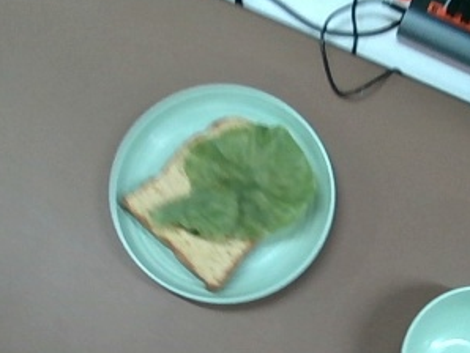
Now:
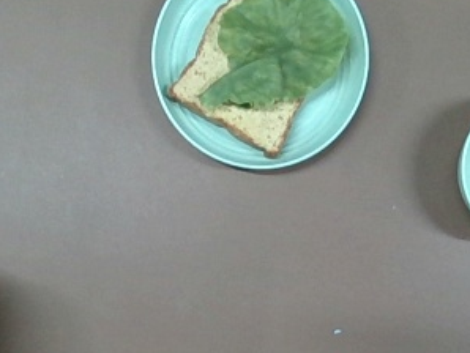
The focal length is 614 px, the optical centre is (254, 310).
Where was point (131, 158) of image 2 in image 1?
[69, 257]
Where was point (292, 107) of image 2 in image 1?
[243, 246]
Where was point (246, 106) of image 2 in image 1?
[195, 232]
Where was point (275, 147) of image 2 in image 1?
[216, 281]
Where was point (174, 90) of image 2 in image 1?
[127, 200]
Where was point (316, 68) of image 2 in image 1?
[275, 214]
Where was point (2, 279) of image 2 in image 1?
out of view
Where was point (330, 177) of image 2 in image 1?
[268, 326]
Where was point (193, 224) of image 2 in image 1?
[112, 339]
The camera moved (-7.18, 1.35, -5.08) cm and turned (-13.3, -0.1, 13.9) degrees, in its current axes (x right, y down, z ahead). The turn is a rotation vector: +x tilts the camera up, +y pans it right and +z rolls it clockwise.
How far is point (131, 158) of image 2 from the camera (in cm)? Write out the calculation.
In image 1: (69, 257)
Lens distortion: small
With the camera's turn undone = (69, 257) rotated by (13.3, 0.1, -13.9) degrees = (38, 158)
Shift in x = 38 - 131 = -93 px
Pixels from centre = 38 - 254 = -216 px
Depth = (focal length × move right - pixels from centre × move ahead) / shift = (614 × (-7.18) - (-216) × (-5.08)) / (-93) = (-4408.52 - 1097.28) / (-93) = -5505.8 / (-93) = 59.2 cm
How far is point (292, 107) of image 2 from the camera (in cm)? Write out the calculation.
In image 1: (243, 246)
Lens distortion: small
With the camera's turn undone = (243, 246) rotated by (13.3, 0.1, -13.9) degrees = (210, 102)
Shift in x = 210 - 292 = -82 px
Pixels from centre = 210 - 254 = -44 px
Depth = (focal length × move right - pixels from centre × move ahead) / shift = (614 × (-7.18) - (-44) × (-5.08)) / (-82) = (-4408.52 - 223.52) / (-82) = -4632.04 / (-82) = 56.5 cm
